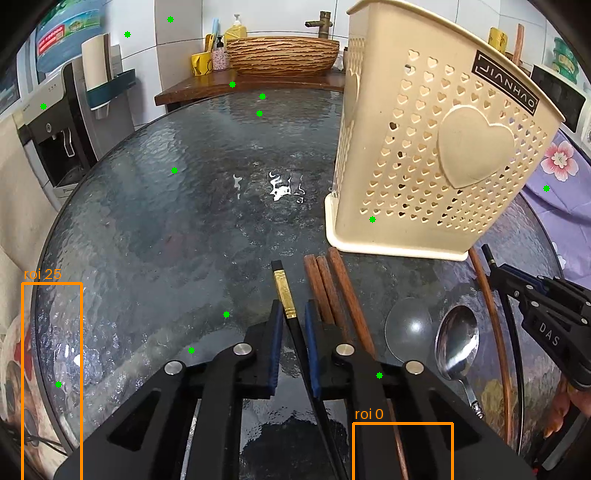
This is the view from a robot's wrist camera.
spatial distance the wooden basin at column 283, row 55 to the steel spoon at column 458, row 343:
71.5 centimetres
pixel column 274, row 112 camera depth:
33.6 centimetres
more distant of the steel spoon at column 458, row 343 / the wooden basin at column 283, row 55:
The wooden basin
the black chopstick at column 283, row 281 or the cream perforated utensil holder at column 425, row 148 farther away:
The black chopstick
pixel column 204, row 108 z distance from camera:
35.7 centimetres
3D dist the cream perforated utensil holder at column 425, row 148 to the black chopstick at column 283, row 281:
11.3 centimetres
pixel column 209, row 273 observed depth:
14.5 centimetres
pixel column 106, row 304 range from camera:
12.1 centimetres
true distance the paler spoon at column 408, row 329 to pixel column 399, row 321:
0.8 centimetres
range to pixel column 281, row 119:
31.2 centimetres
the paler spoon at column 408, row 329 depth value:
12.3 centimetres
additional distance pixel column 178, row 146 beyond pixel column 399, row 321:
12.9 centimetres
